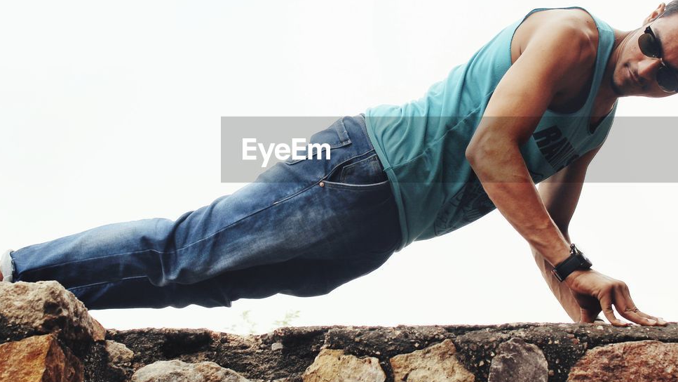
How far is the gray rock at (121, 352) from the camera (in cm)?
157.3
